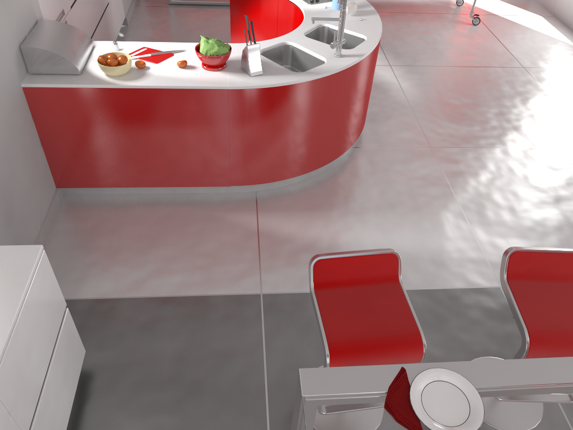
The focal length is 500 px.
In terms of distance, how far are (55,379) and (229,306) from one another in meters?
1.03

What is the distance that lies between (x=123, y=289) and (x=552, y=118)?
4.09 m

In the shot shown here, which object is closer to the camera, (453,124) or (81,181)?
(81,181)

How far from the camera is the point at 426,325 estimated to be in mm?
2873

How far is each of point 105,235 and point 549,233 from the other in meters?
3.05

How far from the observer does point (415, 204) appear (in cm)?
365

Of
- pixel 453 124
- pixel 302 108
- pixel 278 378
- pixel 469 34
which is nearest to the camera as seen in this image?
pixel 278 378

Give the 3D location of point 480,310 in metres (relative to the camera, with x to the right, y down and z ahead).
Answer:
(1.16, 0.57, 2.97)

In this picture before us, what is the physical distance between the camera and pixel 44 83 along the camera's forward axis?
2.92m

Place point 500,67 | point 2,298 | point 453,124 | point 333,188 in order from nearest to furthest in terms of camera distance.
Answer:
point 2,298
point 333,188
point 453,124
point 500,67

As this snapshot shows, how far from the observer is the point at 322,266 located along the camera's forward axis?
2.07 meters

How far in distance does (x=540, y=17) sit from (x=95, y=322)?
21.9 feet

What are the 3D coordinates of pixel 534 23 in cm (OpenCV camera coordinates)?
(320, -247, 640)

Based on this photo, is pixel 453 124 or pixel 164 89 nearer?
pixel 164 89

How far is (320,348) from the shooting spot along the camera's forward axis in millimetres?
2721

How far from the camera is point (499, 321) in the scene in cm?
292

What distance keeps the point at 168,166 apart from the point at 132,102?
20.3 inches

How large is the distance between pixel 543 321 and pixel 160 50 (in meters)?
2.75

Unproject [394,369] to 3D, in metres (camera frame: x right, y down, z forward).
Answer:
(0.33, 0.48, 1.53)

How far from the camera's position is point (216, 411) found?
7.97ft

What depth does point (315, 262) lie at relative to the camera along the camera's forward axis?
6.76ft

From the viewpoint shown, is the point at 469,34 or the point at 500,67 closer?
the point at 500,67

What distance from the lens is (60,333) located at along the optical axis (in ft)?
7.15
